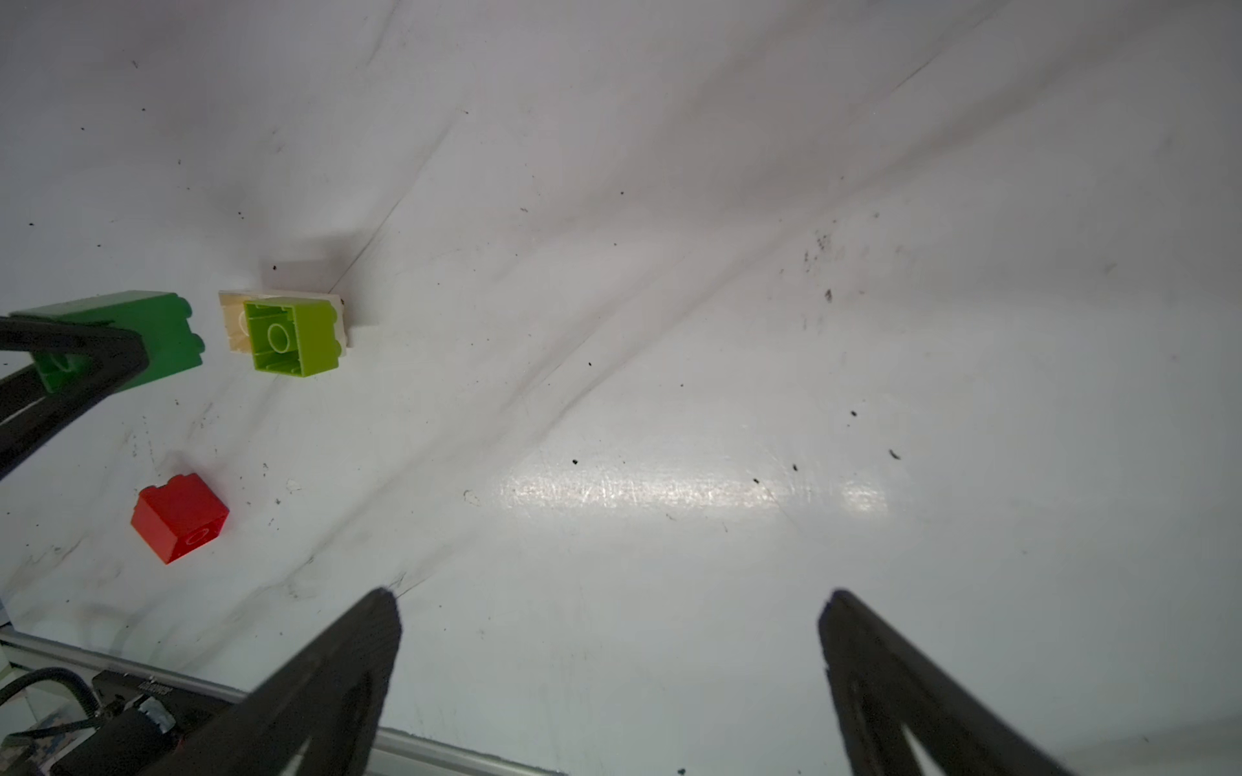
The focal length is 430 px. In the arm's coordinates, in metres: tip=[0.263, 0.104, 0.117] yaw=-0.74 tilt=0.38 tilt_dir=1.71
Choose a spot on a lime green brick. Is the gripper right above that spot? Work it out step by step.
Lime green brick: at (295, 346)
Where the gripper would land: (681, 438)
Gap right in the picture ≈ -0.180 m
Gap up in the picture ≈ 0.034 m
Picture right, in the arm's axes = (cos(yaw), sin(yaw)) = (cos(-0.74), sin(-0.74)) = (0.738, -0.674)
Picture up, in the arm's axes = (-sin(yaw), cos(yaw)) = (0.674, 0.738)
Move = gap right × picture right + gap up × picture up = -0.180 × (0.738, -0.674) + 0.034 × (0.674, 0.738) = (-0.110, 0.146) m
New position = tip + move = (0.263, 0.104) + (-0.110, 0.146) = (0.153, 0.250) m
Distance to move = √((-0.110)² + 0.146²) = 0.183 m
Lined up (within 0.02 m)? 0.183 ≥ 0.02, so no
